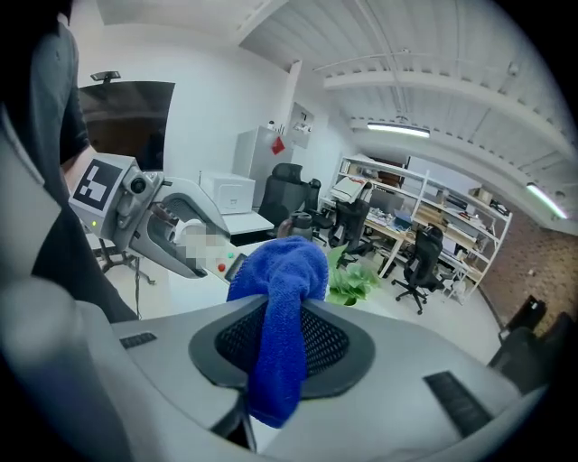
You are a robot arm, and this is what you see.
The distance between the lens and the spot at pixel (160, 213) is 13.1 cm.
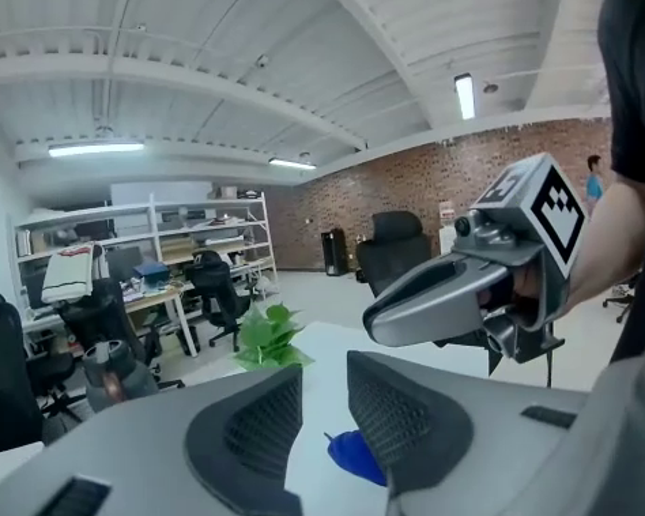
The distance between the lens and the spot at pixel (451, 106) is 242.5 cm.
